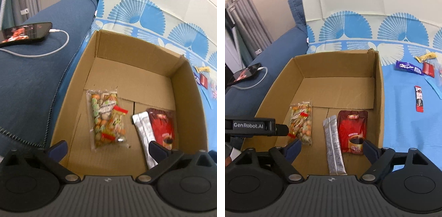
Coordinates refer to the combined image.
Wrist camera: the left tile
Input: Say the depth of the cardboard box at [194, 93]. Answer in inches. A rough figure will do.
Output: 10 inches
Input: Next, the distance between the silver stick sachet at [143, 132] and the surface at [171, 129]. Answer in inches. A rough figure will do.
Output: 3 inches
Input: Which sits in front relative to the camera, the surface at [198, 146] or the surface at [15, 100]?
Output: the surface at [15, 100]
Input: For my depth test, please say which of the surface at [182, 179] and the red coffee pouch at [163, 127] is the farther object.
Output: the red coffee pouch at [163, 127]
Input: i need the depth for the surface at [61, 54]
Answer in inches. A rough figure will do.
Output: 10 inches
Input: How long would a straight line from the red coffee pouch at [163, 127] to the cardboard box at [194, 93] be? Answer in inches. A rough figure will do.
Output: 5 inches
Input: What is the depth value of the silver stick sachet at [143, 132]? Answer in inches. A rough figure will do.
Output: 11 inches
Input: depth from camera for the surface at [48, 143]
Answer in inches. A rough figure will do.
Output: 10 inches
